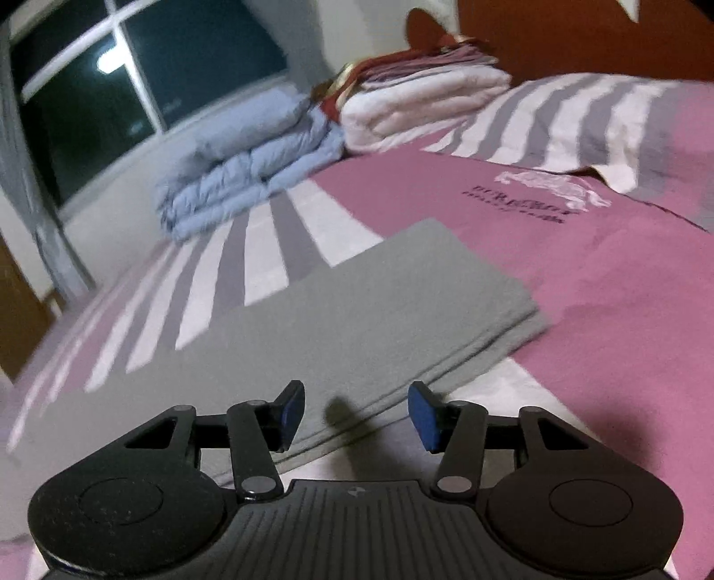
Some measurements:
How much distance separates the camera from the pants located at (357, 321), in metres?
Roughly 0.227 m.

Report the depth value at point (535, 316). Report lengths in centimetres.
I'd say 17.6 cm.

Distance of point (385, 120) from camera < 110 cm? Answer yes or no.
Yes.

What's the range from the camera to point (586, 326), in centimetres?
16.1 cm from the camera.

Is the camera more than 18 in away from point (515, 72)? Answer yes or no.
Yes.

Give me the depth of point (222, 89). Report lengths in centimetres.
Looks like 136.1 cm.

